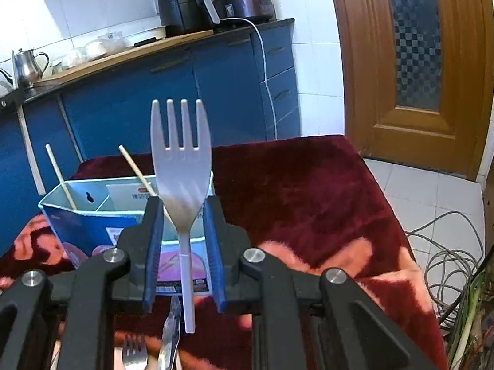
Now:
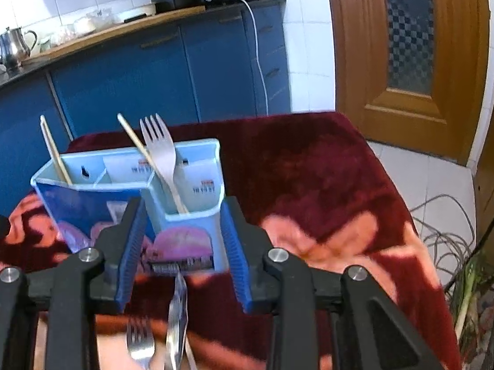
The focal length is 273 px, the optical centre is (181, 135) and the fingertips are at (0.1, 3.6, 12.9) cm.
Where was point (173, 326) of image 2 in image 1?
[166, 343]
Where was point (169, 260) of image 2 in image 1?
[165, 282]
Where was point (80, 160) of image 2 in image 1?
[84, 186]
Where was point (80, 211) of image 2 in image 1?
[83, 235]
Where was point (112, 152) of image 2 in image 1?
[114, 180]
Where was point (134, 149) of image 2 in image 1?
[134, 177]
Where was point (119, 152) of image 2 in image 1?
[121, 179]
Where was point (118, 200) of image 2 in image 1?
[117, 227]
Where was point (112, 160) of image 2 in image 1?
[114, 187]
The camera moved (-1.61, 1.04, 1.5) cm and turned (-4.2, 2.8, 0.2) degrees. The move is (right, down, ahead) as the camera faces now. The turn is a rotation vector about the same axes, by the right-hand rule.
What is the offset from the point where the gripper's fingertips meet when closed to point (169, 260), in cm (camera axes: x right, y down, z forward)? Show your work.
Match in image 1: (165, 282)
Lens distortion: noticeable, but triangulation still works here
With the camera's turn undone = (165, 282) rotated by (4.2, -2.8, -0.2) degrees = (153, 258)
Shift in x = 153 - 169 = -16 px
Pixels from centre = 153 - 181 = -28 px
Depth = (focal length * move right - pixels from centre * move ahead) / shift = (273 * (-1.61) - (-28) * 1.5) / (-16) = (-439.53 - (-42)) / (-16) = -397.53 / (-16) = 24.8 cm
Right of the camera: about -1.1 cm
Down from the camera: about 12.4 cm
Offset = (right, down, depth) - fingertips = (-1.1, 12.4, 24.8) - (0.1, 3.6, 12.9) = (-1.2, 8.8, 11.9) cm
If I closed now, would that point be between the fingertips? no
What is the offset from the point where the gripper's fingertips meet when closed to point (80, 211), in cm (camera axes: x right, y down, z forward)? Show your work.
Match in image 1: (83, 235)
Lens distortion: too large to triangulate
Estimated depth: about 22.7 cm
Right of the camera: about -9.0 cm
Down from the camera: about 6.9 cm
Offset = (right, down, depth) - fingertips = (-9.0, 6.9, 22.7) - (0.1, 3.6, 12.9) = (-9.1, 3.3, 9.8) cm
If I closed now, would that point be between the fingertips? no
